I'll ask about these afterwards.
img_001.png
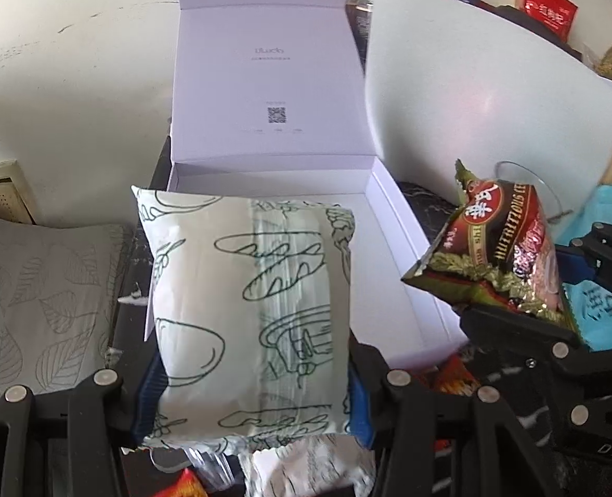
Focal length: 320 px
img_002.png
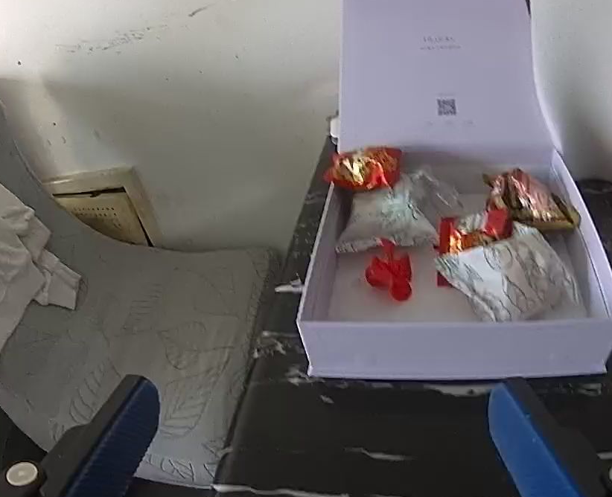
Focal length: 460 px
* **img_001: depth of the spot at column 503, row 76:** 26.1 centimeters
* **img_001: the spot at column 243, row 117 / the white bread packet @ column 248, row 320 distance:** 28.5 centimeters
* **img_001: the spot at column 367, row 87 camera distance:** 30.8 centimeters
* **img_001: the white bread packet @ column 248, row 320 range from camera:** 7.8 centimeters
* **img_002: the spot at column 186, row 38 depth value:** 68.9 centimeters
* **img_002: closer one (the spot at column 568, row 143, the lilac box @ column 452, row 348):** The lilac box @ column 452, row 348
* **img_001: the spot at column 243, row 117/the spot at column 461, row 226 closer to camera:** The spot at column 461, row 226
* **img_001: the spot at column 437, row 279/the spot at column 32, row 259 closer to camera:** The spot at column 437, row 279
